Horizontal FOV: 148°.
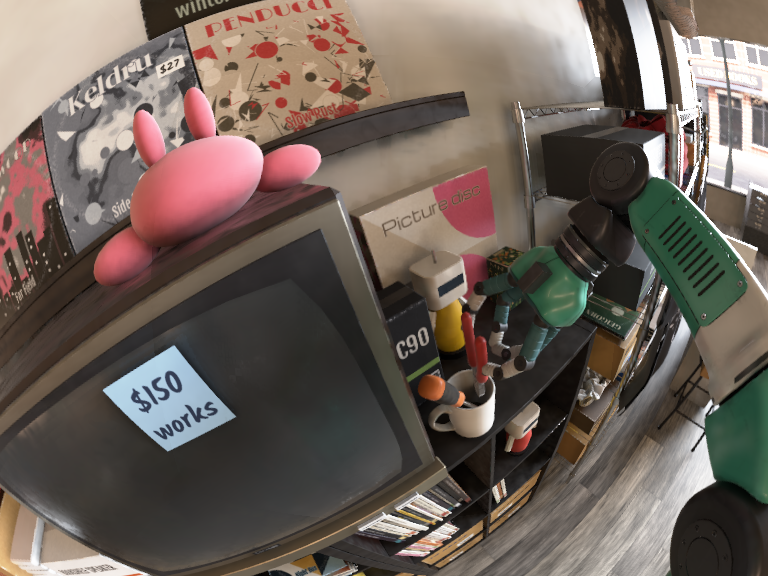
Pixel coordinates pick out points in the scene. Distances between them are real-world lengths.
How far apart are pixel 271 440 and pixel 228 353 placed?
0.09m

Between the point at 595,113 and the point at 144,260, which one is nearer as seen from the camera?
the point at 144,260

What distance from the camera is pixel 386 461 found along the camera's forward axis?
1.001 feet

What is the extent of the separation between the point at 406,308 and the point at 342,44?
1.621ft

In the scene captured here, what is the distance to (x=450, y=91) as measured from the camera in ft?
1.95

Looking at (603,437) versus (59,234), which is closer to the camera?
(59,234)

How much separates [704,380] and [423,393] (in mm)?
2208

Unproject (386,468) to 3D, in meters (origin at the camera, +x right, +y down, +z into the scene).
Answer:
(0.003, 0.218, 0.312)

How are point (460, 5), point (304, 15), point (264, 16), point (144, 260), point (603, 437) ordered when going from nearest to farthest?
point (144, 260) < point (264, 16) < point (304, 15) < point (460, 5) < point (603, 437)

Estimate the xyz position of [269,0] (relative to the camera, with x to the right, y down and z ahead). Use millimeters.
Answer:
(-213, -536, 335)

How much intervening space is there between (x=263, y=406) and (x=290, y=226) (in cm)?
12.9

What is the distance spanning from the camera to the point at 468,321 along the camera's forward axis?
1.116 ft

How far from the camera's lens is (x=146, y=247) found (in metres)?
0.19

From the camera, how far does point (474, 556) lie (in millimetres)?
1054

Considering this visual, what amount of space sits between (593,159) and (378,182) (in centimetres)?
54.3

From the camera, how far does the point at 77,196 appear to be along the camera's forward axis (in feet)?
0.93

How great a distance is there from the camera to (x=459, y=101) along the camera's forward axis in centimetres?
51.7

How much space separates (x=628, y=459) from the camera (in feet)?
3.72

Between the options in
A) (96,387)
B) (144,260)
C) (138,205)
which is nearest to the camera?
(96,387)

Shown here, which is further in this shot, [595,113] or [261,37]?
[595,113]

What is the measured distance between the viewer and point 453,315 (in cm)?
55.4

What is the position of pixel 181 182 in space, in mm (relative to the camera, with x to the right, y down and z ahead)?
(-148, -77, 172)

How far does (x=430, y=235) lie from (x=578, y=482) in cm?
170.7
